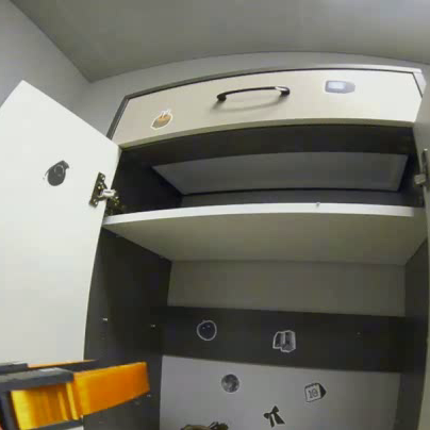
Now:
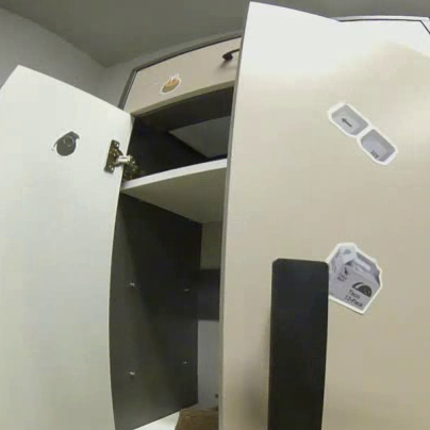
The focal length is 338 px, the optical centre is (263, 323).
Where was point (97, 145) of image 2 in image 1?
[85, 176]
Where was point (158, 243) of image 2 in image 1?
[130, 279]
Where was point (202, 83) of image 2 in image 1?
[195, 123]
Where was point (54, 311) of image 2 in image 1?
[34, 342]
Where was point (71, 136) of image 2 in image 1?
[62, 166]
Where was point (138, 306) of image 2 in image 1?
[110, 339]
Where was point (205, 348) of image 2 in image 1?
[171, 382]
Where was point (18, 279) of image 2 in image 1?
[3, 308]
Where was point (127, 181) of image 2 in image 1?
[109, 216]
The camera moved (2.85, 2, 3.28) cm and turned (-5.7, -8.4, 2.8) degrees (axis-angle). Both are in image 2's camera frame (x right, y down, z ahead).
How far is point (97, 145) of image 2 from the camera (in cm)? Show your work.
Same point in image 1: (85, 176)
Lens distortion: too large to triangulate
Estimated depth ~ 40.3 cm
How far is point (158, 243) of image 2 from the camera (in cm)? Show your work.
Same point in image 1: (130, 279)
Lens distortion: too large to triangulate
Estimated depth ~ 58.4 cm
